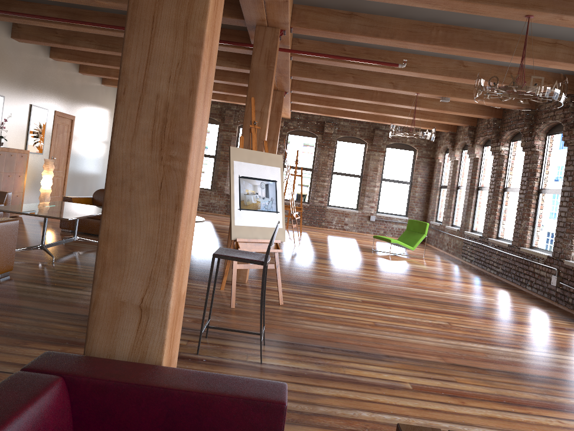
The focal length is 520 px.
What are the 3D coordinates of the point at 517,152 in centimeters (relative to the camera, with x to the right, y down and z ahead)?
(451, -124, 1016)

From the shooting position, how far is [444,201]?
14.5m

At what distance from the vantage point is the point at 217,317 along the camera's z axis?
4.72m

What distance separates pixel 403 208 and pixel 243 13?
428 inches

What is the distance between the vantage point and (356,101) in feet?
35.5

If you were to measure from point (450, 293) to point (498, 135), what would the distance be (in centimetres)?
451

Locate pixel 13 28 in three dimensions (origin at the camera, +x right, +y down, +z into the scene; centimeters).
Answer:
(-478, -328, 905)

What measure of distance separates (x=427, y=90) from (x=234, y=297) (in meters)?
5.75

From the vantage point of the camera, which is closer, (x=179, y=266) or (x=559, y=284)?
(x=179, y=266)

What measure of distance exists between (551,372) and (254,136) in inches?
139

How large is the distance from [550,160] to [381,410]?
281 inches

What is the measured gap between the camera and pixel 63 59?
10523mm

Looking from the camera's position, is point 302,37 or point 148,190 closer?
point 148,190

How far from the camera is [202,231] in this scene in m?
11.0

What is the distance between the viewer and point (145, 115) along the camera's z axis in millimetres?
1857

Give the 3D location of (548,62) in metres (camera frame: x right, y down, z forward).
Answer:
(3.15, -1.84, 6.20)

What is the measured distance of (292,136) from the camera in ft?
51.1

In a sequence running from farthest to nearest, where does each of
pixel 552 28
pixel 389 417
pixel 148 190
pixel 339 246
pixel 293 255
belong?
pixel 339 246 > pixel 293 255 > pixel 552 28 > pixel 389 417 > pixel 148 190

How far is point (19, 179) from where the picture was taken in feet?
30.6

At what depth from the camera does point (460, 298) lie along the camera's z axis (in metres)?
7.30

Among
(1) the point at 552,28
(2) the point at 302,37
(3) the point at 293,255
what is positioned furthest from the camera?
(3) the point at 293,255

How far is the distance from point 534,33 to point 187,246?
5624mm

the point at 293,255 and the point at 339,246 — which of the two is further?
the point at 339,246
